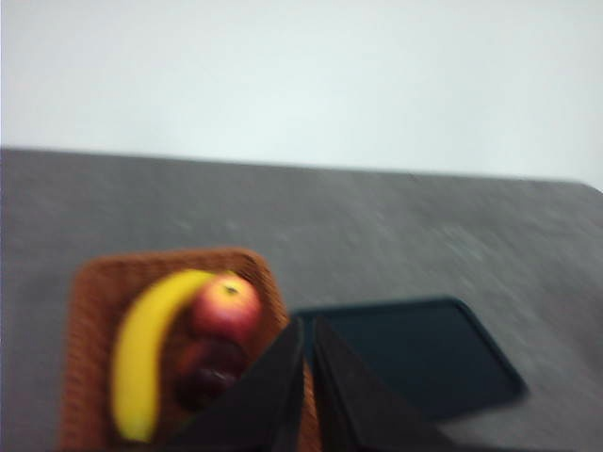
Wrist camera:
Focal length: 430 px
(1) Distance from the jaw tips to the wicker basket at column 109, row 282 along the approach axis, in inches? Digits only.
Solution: 11.4
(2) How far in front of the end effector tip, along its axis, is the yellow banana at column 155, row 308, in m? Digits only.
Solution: 0.260
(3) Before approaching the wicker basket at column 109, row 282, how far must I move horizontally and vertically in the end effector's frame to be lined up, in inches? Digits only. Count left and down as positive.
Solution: +8.1, +5.4
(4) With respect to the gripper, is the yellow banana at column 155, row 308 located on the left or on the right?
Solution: left
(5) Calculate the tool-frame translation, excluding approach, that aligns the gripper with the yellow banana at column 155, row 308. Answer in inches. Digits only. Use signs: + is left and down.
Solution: +5.9, +5.9
